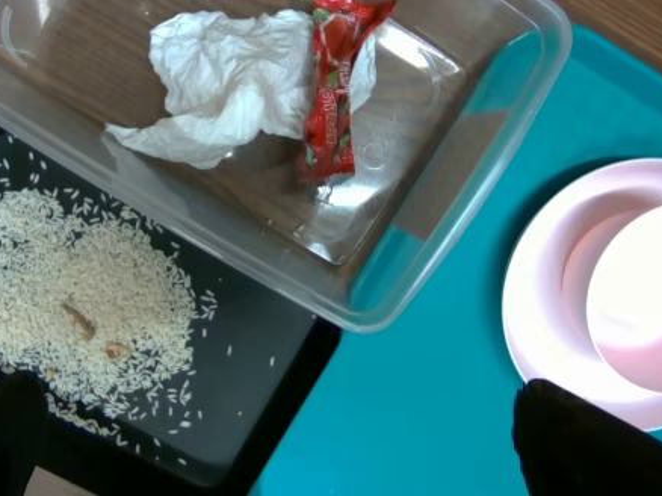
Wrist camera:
How far is the black tray seen at x=262, y=324 in front of your fingers, counting only the direction they point? Roughly is fine. About 206 millimeters along the axis.
Measure the sideways offset of the black tray seen at x=262, y=324 from the jaws. Roughly is fine. Best guess: 15 millimeters left.
Does the ray from the fingers go within 30 millimeters of the red wrapper seen at x=349, y=18? (Y/N) N
How big is the gap between the gripper tips and the teal tray seen at x=399, y=428? Roughly is fine. Something like 294 millimeters.
Determine if the end effector, advanced 130 millimeters along its pointing direction, would still be short of the red wrapper seen at x=349, y=18. (Y/N) Y
